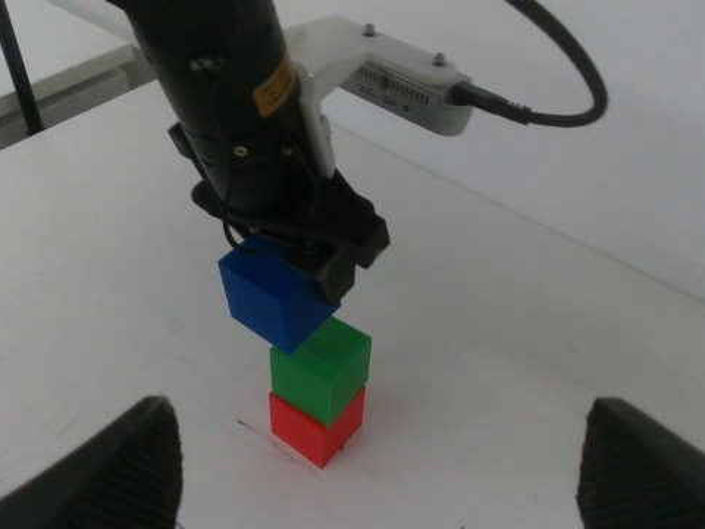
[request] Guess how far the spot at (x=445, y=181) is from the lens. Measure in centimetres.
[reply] 74.6 centimetres.
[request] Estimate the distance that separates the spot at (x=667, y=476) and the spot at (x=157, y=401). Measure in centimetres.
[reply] 7.6 centimetres.
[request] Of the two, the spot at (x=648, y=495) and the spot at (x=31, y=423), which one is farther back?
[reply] The spot at (x=31, y=423).
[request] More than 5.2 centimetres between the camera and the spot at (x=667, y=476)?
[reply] Yes.
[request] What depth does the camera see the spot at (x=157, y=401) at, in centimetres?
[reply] 10.7 centimetres.
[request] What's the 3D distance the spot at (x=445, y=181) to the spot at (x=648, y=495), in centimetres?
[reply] 66.4 centimetres.
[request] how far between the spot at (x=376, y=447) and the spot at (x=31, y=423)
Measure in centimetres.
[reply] 26.0 centimetres.
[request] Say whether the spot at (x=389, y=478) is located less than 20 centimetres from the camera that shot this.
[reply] No.
